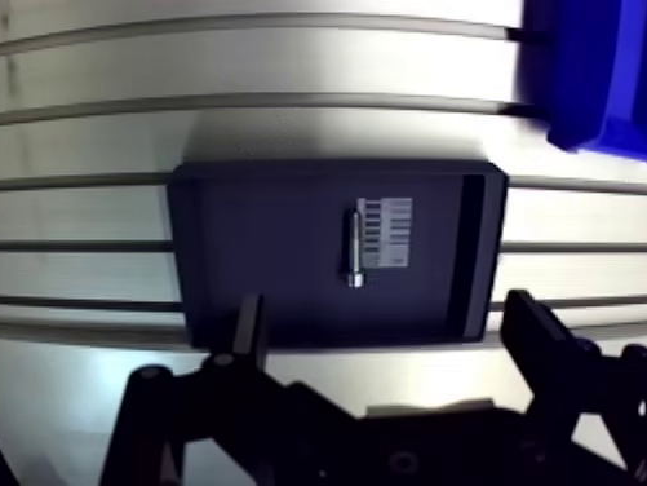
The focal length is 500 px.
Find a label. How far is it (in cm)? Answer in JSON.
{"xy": [388, 235], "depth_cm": 32.8}
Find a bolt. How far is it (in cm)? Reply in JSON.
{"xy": [355, 248], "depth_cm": 32.2}
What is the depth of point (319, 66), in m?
0.29
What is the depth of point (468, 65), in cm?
28.4
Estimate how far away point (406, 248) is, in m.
0.33
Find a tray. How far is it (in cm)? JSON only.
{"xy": [244, 246], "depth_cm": 33.3}
